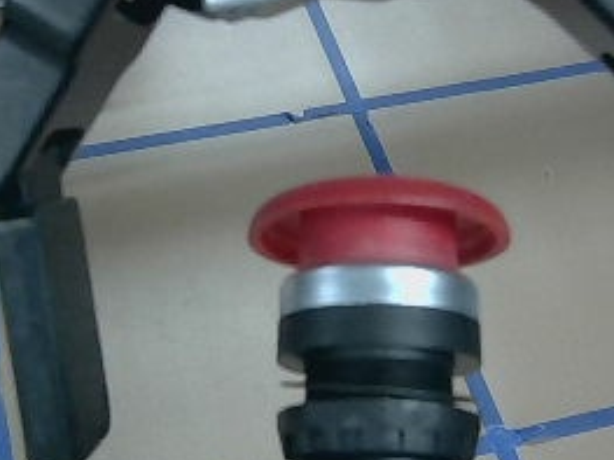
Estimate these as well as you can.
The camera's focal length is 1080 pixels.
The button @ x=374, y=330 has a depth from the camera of 14.3 cm.
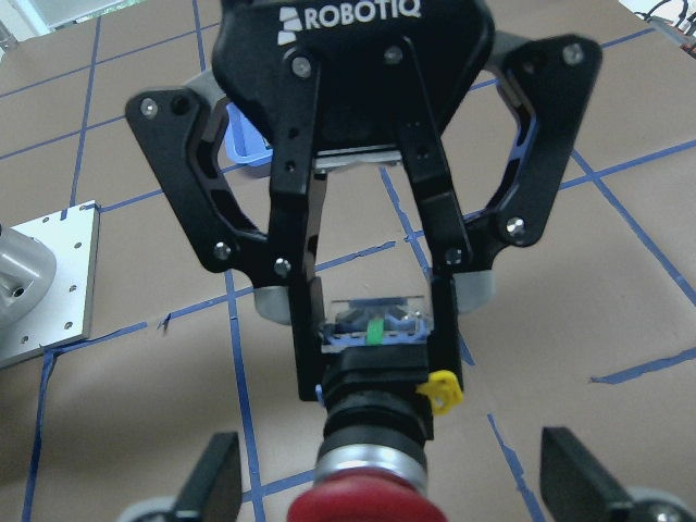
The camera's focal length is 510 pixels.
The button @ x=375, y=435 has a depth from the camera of 13.9 cm.
